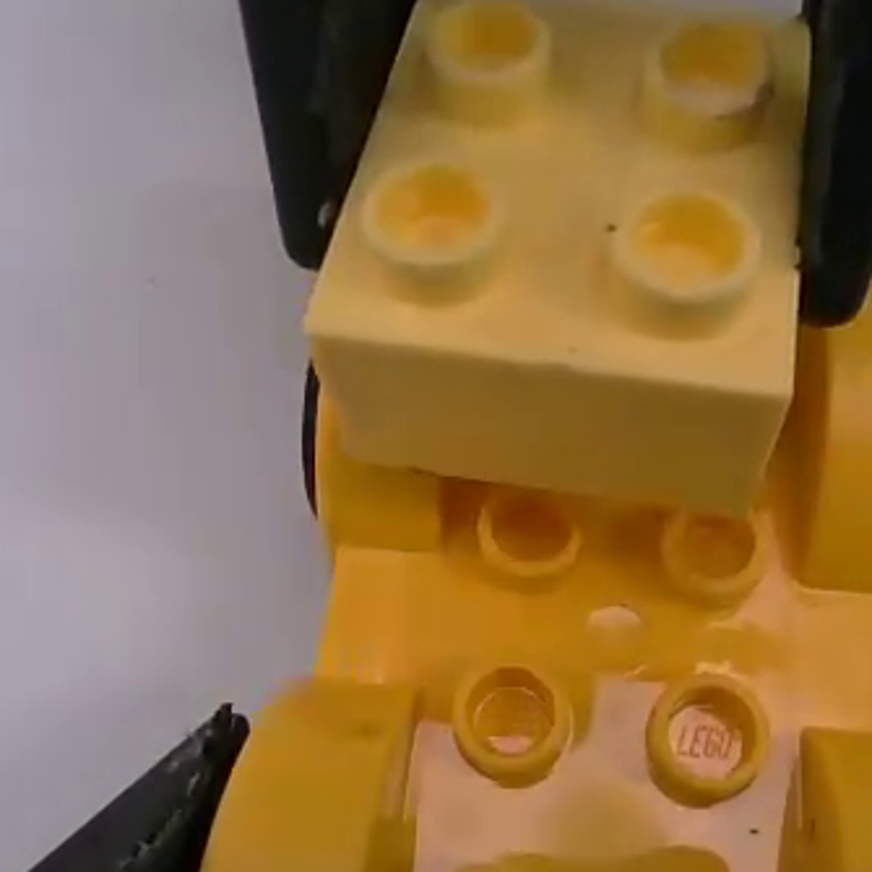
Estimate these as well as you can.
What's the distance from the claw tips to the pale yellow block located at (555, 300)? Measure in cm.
about 4.9 cm

